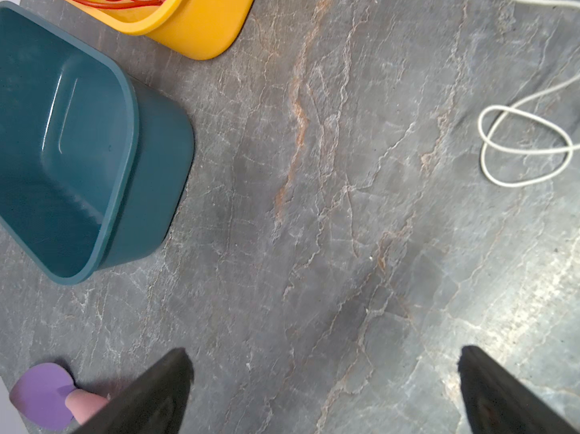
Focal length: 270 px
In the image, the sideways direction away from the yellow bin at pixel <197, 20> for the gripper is right.
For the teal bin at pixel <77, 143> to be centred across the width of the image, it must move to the right.
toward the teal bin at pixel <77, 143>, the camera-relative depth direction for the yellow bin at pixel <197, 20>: farther
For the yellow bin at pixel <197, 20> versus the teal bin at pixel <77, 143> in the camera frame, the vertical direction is up.
